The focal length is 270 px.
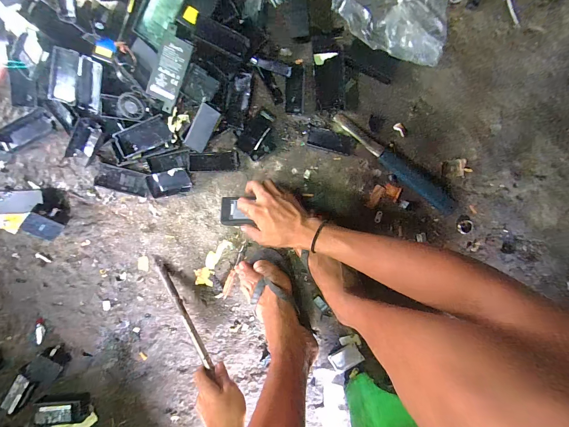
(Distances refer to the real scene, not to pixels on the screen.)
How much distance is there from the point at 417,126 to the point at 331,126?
170mm

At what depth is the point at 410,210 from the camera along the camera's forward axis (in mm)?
551

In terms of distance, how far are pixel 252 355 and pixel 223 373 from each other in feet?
0.306

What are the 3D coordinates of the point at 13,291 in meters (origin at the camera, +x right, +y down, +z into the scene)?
(-0.555, 0.161, 0.559)

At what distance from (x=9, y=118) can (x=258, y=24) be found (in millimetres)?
511

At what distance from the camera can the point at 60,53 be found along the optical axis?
0.463 meters

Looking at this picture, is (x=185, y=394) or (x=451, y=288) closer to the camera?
(x=451, y=288)

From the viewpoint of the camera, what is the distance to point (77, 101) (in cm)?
49.6

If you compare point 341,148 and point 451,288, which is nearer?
point 451,288

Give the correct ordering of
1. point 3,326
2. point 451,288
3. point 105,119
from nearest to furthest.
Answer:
point 451,288 < point 105,119 < point 3,326

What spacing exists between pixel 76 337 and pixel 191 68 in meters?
0.581

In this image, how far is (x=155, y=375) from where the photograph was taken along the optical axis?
58.8cm

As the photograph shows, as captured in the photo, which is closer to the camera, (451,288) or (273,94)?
(451,288)

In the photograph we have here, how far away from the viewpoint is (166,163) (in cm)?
53.0

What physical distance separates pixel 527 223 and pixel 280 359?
55.4 cm

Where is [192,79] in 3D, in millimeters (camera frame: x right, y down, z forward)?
(-158, -229, 466)

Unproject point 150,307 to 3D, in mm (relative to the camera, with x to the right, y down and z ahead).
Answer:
(-279, 196, 565)

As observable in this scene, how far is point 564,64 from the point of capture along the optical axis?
52.7 cm

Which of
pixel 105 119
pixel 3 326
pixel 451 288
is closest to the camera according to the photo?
pixel 451 288

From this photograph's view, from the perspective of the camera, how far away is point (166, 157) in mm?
525

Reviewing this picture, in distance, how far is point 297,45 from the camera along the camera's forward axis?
0.515 meters

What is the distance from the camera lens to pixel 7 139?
1.727 ft

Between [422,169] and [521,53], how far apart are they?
0.958 ft
